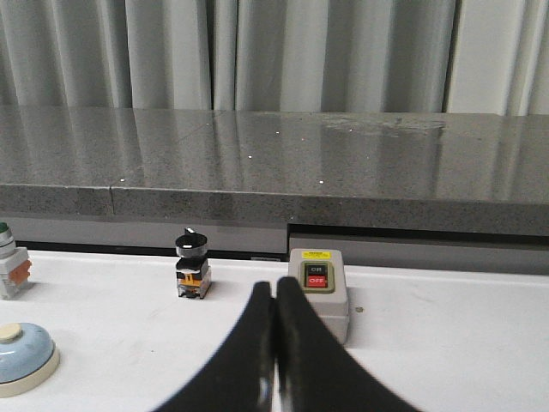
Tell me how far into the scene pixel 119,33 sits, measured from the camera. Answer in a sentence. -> Seen from the camera, pixel 119,33 lies at a depth of 42.3 in.
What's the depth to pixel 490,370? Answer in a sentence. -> From the viewpoint of this photo, pixel 490,370 is 14.5 in away.
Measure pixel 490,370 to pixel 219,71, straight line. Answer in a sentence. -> As the crow flies, pixel 490,370 to pixel 219,71 is 35.2 in.
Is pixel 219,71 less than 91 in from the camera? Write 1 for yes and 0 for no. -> 1
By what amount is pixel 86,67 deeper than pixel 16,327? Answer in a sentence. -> The extra depth of pixel 86,67 over pixel 16,327 is 30.4 in.
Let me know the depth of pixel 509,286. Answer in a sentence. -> The camera is separated from pixel 509,286 by 19.5 in.
